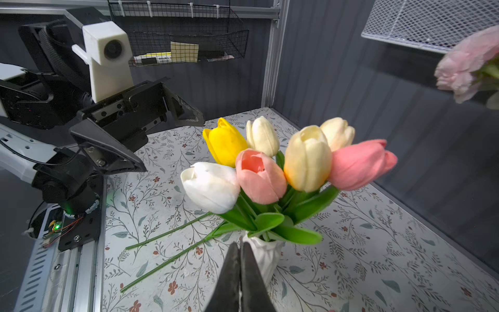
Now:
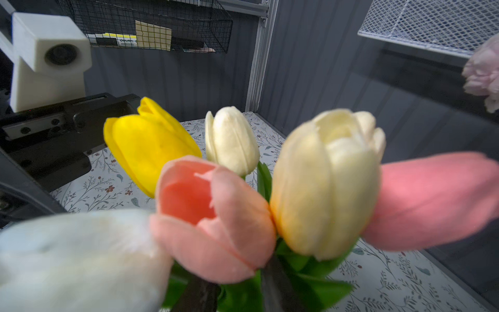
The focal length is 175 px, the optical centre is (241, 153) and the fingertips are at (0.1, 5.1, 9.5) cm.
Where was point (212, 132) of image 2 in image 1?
[251, 133]
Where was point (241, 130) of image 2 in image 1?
[268, 131]
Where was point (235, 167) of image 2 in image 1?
[266, 151]
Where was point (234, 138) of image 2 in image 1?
[264, 135]
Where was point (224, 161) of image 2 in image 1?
[259, 149]
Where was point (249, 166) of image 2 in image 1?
[273, 151]
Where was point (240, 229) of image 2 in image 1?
[272, 175]
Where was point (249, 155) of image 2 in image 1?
[273, 145]
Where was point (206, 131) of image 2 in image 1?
[248, 131]
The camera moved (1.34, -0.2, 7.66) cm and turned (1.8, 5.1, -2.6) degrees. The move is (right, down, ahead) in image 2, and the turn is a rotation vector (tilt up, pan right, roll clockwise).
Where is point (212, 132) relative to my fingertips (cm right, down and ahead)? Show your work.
Match in image 1: (251, 133)
Lens distortion: small
Corrected for the turn = (251, 133) rotated by (-1.8, -5.1, 2.6) degrees = (236, 139)
Shift in x = 236 - 212 = 24 px
Pixels from centre = 236 - 241 = -5 px
Depth = (focal length · move right - pixels from centre · move ahead) / shift = (175 · 1.34 - (-5) · 7.66) / 24 = (234.5 - (-38.3)) / 24 = 272.8 / 24 = 11.4 cm
Right of the camera ≈ -1.9 cm
Down from the camera ≈ -1.2 cm
Offset = (right, down, depth) - fingertips = (-1.9, -1.2, 11.4) - (0.1, 5.1, 9.5) = (-2.0, -6.3, 1.9) cm
If I closed now, would that point be between the fingertips? no
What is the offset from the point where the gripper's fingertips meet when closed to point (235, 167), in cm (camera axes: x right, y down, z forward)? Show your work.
Match in image 1: (266, 151)
Lens distortion: small
Corrected for the turn = (266, 151) rotated by (-1.8, -5.1, 2.6) degrees = (250, 157)
Shift in x = 250 - 235 = 15 px
Pixels from centre = 250 - 241 = 9 px
Depth = (focal length · move right - pixels from centre · move ahead) / shift = (175 · 1.34 - 9 · 7.66) / 15 = (234.5 - 68.94) / 15 = 165.56 / 15 = 11.0 cm
Right of the camera = (x - centre x) · depth / focal length = (235 - 241) · 11.0 / 175 = -0.4 cm
Down from the camera = (y - centre y) · depth / focal length = (167 - 153) · 11.0 / 175 = 0.9 cm
Offset = (right, down, depth) - fingertips = (-0.4, 0.9, 11.0) - (0.1, 5.1, 9.5) = (-0.5, -4.2, 1.5) cm
If I closed now, would that point be between the fingertips? no
